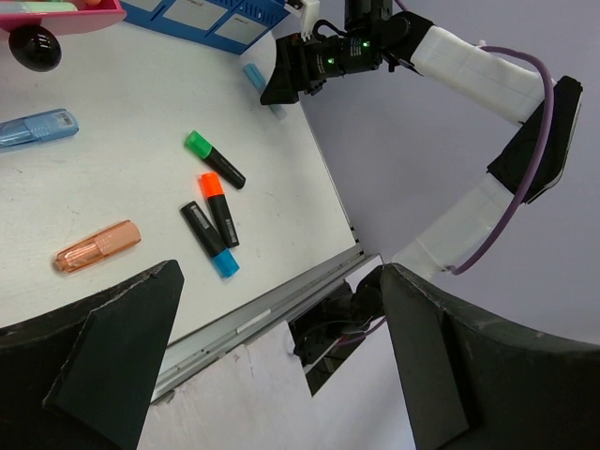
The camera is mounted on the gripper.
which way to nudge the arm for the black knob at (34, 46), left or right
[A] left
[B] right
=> A
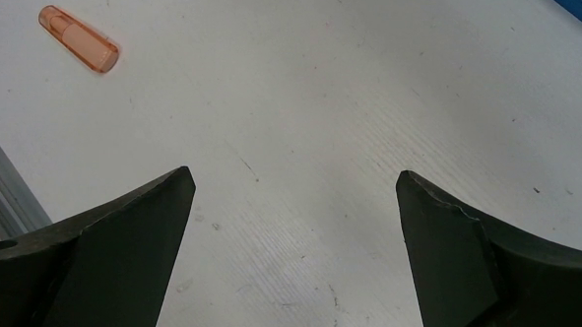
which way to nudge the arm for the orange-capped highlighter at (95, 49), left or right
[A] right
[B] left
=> B
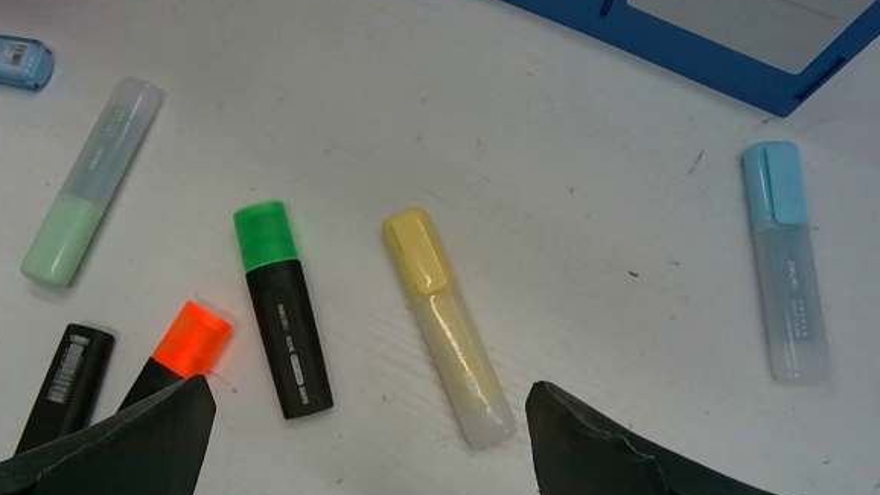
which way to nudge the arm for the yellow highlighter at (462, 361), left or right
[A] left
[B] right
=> B
